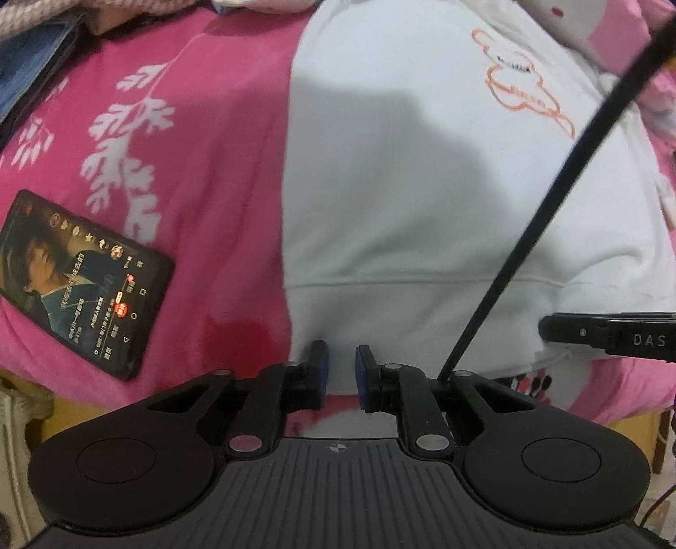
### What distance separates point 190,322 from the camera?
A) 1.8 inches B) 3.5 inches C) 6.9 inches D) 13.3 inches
C)

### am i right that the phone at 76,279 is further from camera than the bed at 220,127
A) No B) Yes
A)

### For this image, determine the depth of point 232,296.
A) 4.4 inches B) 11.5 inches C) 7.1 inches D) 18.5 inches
C)

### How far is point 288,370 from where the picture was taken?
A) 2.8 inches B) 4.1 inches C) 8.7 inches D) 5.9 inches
B)

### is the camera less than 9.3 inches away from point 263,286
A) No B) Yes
B)

